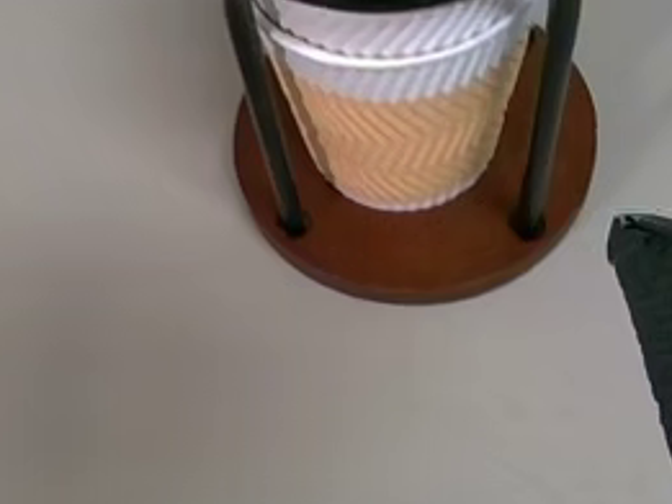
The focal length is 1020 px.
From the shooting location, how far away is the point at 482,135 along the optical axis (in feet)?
0.91

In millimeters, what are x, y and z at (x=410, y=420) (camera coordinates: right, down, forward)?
(19, 45, 288)

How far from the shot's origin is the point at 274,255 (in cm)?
30.8

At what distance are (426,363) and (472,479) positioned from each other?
0.108 feet

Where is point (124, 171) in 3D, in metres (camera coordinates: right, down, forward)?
(-0.068, -0.026, 0.322)

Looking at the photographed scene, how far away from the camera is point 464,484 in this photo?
0.920 feet

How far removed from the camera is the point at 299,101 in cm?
26.6

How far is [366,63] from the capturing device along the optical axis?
0.23m

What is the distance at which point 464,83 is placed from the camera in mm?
247

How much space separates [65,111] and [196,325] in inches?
3.59

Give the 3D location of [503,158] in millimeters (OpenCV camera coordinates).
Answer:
(48, -28, 306)

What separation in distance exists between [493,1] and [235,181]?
120 mm

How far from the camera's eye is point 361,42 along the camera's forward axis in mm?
225

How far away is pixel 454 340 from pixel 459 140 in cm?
5.8

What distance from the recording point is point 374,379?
29.2 cm

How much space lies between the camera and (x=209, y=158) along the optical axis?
1.055ft
